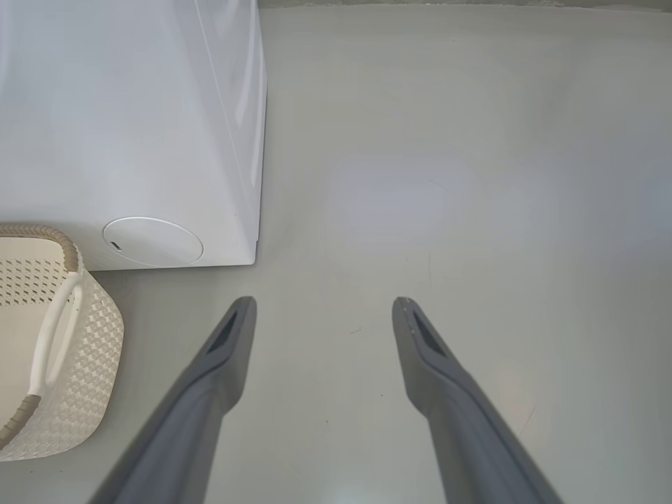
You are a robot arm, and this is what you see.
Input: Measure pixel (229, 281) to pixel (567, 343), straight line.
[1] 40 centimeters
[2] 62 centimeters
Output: 1
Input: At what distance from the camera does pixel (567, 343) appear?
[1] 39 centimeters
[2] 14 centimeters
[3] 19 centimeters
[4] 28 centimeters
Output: 1
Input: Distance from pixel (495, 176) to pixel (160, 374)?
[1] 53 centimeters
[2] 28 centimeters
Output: 1
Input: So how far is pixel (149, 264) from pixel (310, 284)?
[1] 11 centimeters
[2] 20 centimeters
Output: 2
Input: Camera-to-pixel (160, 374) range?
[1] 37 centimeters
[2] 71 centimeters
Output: 1
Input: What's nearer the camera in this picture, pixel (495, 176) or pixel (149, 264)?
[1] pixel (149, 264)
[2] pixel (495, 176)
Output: 1
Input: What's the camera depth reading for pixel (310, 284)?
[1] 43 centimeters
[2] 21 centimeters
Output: 1
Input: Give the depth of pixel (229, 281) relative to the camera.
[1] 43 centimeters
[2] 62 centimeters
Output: 1
